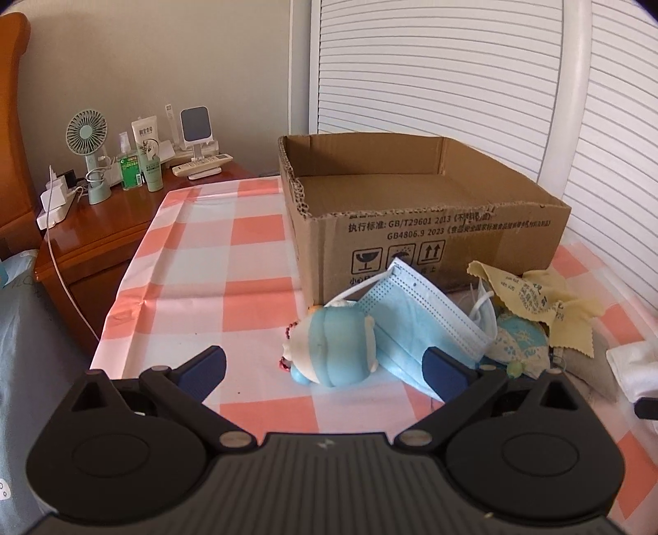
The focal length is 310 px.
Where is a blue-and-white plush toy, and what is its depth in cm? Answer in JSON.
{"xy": [330, 348], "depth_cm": 14.9}
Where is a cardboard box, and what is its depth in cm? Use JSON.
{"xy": [366, 199], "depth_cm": 34.2}
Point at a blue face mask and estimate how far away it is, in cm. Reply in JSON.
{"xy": [414, 316], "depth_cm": 17.6}
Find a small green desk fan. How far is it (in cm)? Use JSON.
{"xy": [87, 129], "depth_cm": 44.0}
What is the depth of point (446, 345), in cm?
15.3
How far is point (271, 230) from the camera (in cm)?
30.9
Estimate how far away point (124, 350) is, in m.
0.178
